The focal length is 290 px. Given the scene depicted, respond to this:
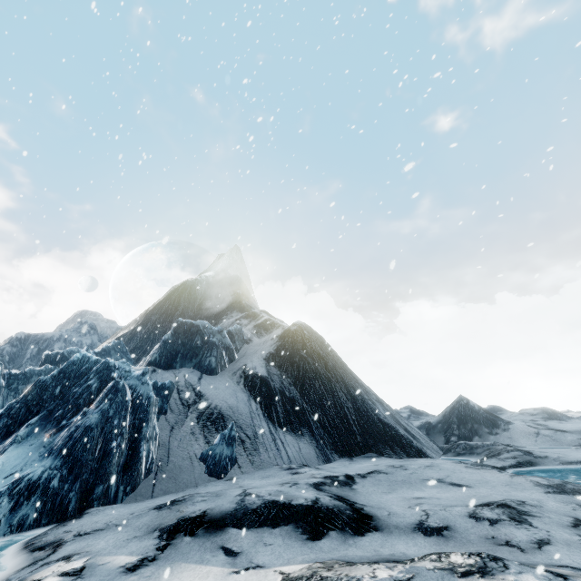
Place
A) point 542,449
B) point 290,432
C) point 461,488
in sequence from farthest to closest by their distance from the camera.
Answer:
point 542,449
point 290,432
point 461,488

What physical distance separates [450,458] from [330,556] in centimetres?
1673

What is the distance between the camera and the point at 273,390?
18.4 meters

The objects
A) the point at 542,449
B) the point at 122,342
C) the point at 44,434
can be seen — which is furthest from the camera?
the point at 122,342

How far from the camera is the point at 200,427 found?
47.9 feet

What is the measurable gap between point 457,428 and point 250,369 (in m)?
19.6

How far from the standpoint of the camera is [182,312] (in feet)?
127

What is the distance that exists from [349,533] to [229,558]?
2.47 metres

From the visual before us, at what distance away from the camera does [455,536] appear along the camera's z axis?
5.63 m

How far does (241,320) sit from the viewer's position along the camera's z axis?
32062 mm

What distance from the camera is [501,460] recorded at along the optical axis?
14359 millimetres

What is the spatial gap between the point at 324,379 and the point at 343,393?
62.7 inches

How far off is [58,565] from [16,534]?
4081 millimetres

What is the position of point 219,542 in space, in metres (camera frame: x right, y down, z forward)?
(-1.43, 5.05, 5.82)

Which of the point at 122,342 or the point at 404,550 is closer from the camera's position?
the point at 404,550

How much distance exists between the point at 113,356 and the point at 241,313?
1408cm

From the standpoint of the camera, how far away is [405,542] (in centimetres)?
573

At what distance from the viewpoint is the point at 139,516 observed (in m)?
7.45

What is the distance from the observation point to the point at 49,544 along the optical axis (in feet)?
21.6

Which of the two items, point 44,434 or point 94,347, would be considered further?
point 94,347

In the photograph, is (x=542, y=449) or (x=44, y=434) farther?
(x=542, y=449)

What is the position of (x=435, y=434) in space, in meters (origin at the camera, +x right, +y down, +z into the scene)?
(13.42, 13.33, 26.92)

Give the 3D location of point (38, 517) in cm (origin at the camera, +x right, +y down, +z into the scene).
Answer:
(-714, 645, 823)
